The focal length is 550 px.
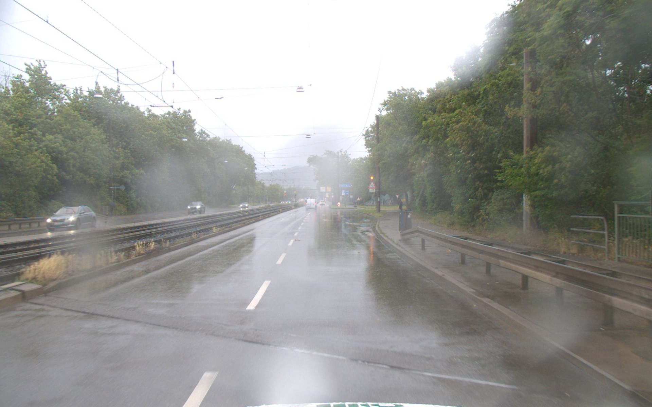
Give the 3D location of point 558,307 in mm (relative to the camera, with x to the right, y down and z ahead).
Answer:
(3157, 1424, 7635)

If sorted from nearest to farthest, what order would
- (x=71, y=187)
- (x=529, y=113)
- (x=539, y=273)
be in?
1. (x=539, y=273)
2. (x=529, y=113)
3. (x=71, y=187)

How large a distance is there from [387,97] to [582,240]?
52772mm

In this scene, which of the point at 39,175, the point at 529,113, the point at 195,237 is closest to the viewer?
the point at 529,113

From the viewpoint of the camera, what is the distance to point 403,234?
858 inches

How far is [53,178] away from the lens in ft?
169

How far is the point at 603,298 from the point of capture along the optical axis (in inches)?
237

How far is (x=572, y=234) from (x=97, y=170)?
54644 millimetres

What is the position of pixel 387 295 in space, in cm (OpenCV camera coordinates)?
(95, 154, 923)

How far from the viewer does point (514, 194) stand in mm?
21066

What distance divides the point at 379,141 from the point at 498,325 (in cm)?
7029

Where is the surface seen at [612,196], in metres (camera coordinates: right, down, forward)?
(8.85, -0.12, 17.25)

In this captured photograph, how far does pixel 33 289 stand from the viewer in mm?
8693

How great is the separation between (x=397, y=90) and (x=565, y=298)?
5836 cm

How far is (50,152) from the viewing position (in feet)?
168

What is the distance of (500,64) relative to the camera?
1309 cm

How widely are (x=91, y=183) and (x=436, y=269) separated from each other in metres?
52.1

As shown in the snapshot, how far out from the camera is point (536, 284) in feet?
30.9

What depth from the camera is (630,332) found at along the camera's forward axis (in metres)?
6.11

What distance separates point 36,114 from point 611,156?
183 feet

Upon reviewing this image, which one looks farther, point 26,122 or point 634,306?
point 26,122

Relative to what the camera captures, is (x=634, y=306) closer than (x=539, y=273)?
Yes
